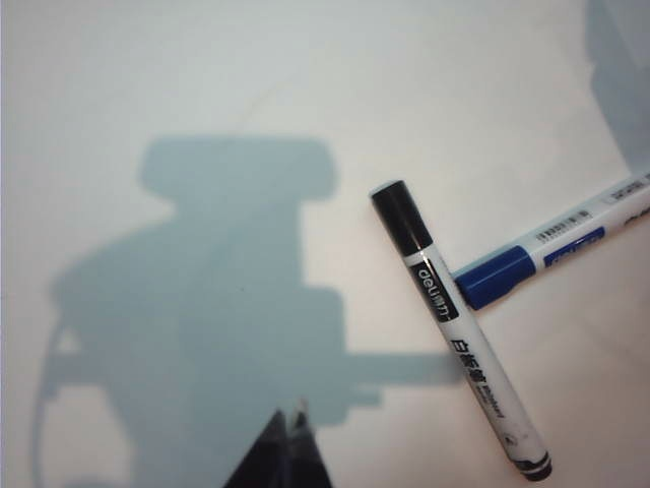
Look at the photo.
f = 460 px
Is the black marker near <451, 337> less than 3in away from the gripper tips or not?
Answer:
no
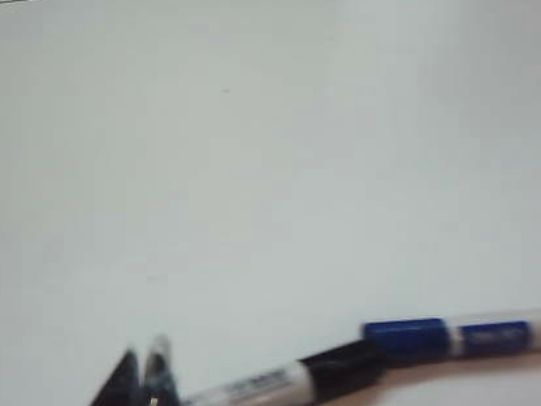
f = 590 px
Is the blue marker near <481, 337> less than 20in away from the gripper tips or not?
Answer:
yes
